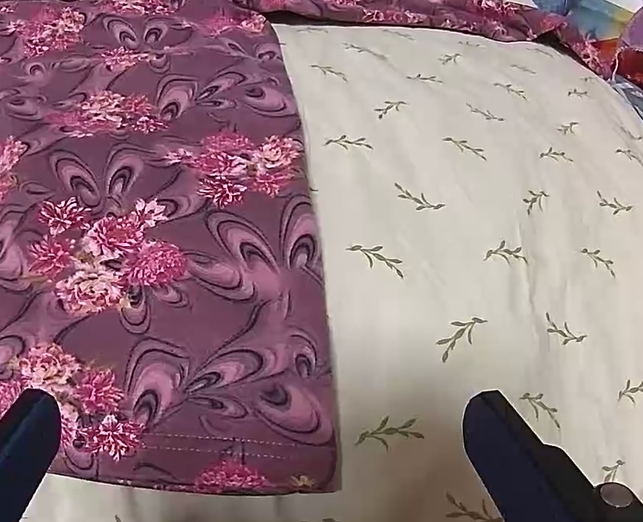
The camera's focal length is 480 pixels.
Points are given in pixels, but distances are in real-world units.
The vector from the point at (629, 66) to the point at (199, 416) has a length of 52.8 centimeters.
The point at (60, 288) has a depth from the camera of 19.4 centimeters.
The distance from the camera to the point at (629, 66) is 41.7 centimeters.
The point at (256, 248) lies at roughly 21.3 centimeters from the camera.
Seen from the camera, the point at (604, 500) lies at a depth of 6.6 centimeters.
From the viewpoint of this photo, the point at (586, 332) is 22.2 centimeters away.
